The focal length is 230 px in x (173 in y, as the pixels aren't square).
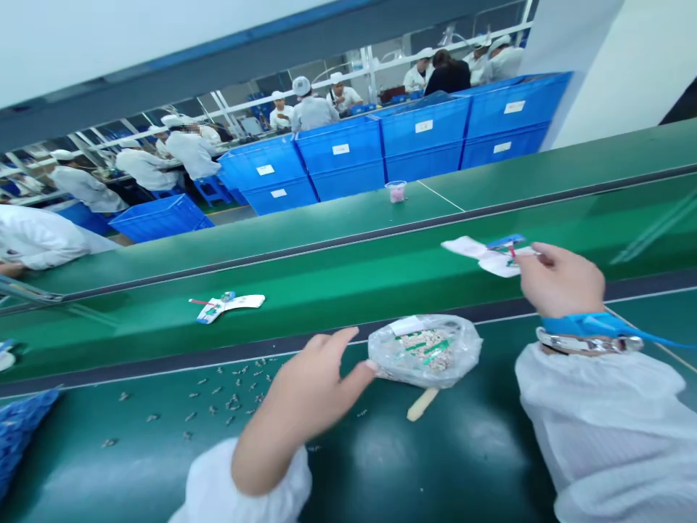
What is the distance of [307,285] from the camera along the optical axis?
538mm

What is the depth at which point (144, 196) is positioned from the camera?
215.01 inches

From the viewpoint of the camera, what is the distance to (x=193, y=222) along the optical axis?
2006mm

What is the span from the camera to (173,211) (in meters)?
1.767

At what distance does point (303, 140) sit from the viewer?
56.31 inches

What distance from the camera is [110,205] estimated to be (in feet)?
11.506

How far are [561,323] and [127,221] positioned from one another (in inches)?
99.61

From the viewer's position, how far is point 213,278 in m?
0.697

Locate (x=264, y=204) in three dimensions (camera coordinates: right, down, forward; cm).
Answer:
(-66.2, -58.7, 173.8)

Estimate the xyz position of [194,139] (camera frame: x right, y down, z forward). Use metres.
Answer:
(-1.940, -2.041, 2.733)

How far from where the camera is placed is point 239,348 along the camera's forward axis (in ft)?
1.415

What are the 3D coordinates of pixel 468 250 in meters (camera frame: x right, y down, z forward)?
(0.209, -0.025, 0.424)

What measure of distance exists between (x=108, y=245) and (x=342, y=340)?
1635 mm

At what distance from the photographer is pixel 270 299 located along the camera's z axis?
0.522 meters
